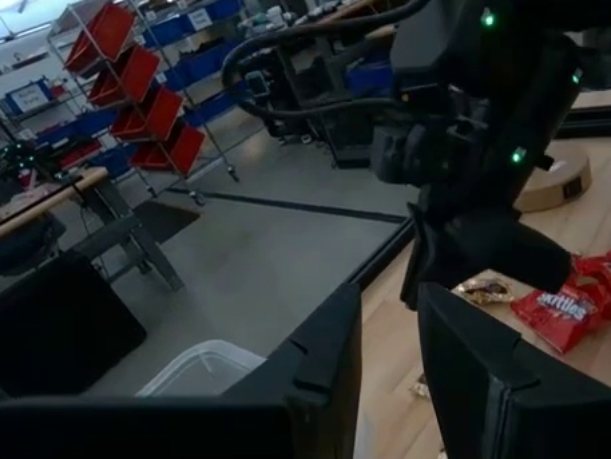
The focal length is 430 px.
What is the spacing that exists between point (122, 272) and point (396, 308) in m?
2.808

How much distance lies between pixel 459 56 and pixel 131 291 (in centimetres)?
316.1

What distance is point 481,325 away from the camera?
0.251 feet

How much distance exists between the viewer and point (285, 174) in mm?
3794

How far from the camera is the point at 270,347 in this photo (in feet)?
6.318

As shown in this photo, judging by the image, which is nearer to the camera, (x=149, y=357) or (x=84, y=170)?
(x=149, y=357)

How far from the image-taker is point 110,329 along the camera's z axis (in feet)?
7.704

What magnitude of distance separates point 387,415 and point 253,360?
6.45 inches

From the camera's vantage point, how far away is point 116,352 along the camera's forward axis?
238.4 centimetres

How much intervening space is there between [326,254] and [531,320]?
1993mm

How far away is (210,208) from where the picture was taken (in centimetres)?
386.9

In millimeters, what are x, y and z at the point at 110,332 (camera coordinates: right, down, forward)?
(-1014, 538, 2350)

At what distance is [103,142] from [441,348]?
475.4cm

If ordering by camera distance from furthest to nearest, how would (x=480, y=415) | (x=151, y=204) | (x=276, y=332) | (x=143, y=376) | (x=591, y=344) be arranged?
(x=151, y=204) > (x=143, y=376) > (x=276, y=332) > (x=591, y=344) > (x=480, y=415)

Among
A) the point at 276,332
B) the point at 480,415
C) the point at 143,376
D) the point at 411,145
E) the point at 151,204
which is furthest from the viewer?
the point at 151,204

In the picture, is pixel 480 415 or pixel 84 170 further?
pixel 84 170

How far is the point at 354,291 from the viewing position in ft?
0.320

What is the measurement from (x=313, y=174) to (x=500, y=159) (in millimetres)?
3277

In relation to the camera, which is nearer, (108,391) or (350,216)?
(108,391)

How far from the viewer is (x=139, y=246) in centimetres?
272.2

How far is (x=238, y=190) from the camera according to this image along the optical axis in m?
3.953

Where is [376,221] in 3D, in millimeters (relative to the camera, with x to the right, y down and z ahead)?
(408, -46, 2453)

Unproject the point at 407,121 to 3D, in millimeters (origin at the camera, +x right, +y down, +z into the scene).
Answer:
(63, -67, 262)
